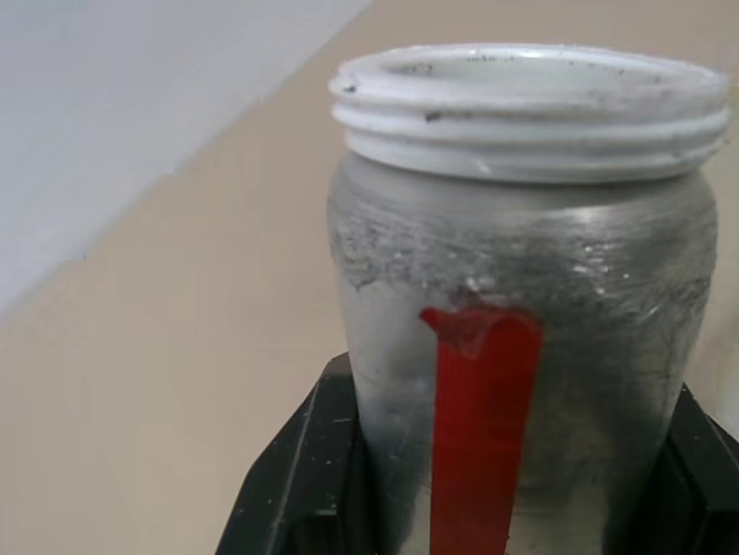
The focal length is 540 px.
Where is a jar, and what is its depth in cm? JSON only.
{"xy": [522, 273], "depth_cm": 5.4}
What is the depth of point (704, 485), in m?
0.062
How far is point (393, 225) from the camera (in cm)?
5.6
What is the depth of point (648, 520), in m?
0.069
